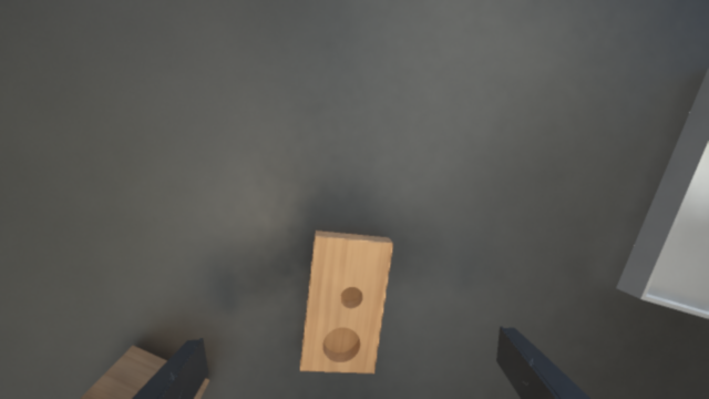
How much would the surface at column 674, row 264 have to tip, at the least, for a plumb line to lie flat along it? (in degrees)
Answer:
90 deg
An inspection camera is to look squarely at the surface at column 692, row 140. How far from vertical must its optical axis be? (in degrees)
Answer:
90 deg
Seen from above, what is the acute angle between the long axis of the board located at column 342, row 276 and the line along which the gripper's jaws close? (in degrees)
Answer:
81 deg
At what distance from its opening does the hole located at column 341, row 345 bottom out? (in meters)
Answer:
0.007 m
